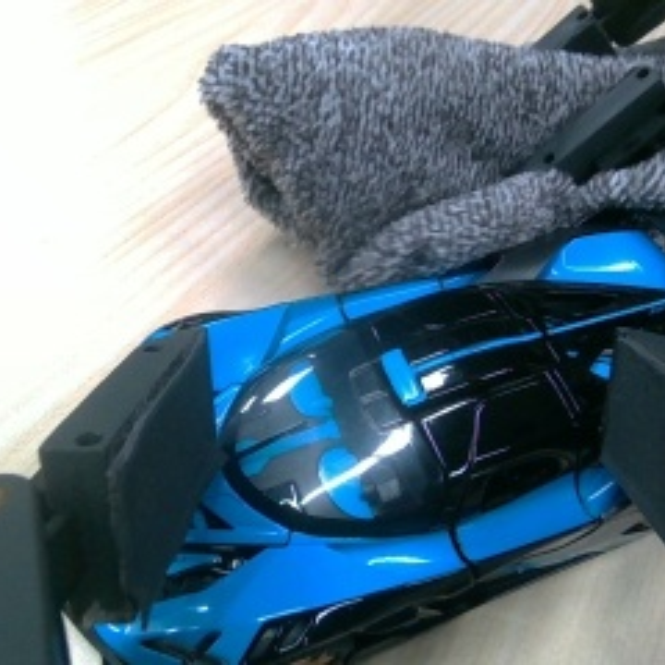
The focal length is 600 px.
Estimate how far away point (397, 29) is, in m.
0.13
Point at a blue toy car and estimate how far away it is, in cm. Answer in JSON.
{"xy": [411, 489], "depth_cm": 9.6}
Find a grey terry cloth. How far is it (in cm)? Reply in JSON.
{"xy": [383, 117], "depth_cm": 12.8}
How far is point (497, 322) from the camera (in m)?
0.11
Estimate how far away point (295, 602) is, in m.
0.09
